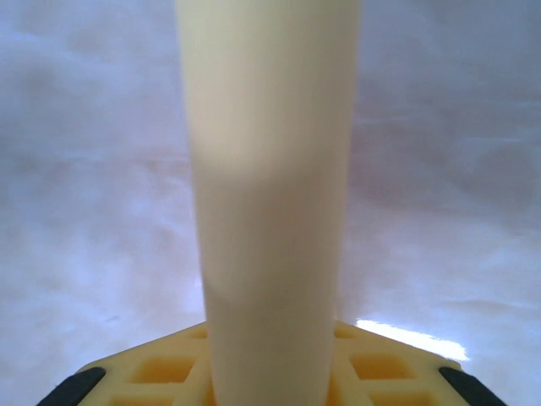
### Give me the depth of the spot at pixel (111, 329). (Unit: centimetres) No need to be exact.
21

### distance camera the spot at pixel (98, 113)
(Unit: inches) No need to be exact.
7

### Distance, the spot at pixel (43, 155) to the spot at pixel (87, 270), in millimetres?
75

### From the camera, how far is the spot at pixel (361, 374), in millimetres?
71

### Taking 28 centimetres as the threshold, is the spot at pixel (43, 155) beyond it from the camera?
no

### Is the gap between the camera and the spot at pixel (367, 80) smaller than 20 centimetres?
yes

